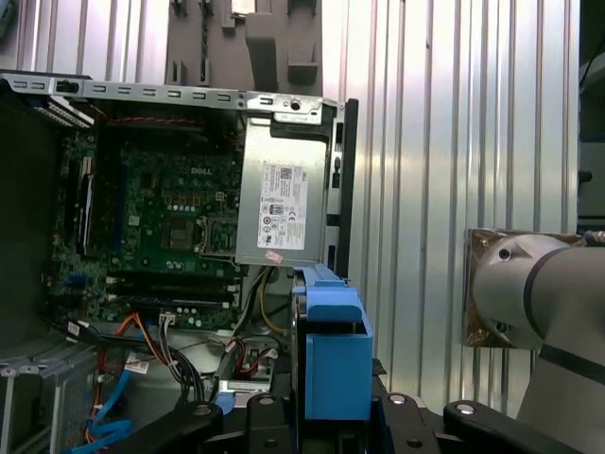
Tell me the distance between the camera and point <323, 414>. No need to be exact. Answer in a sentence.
The image puts point <323, 414> at a depth of 112 mm.

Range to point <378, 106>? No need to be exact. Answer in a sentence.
Point <378, 106> has a depth from the camera of 518 mm.

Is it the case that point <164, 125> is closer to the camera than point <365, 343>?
Nope

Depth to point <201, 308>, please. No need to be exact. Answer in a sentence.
The distance from the camera to point <201, 308> is 471 mm.

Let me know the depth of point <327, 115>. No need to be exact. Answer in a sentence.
The distance from the camera to point <327, 115> comes out to 342 mm.

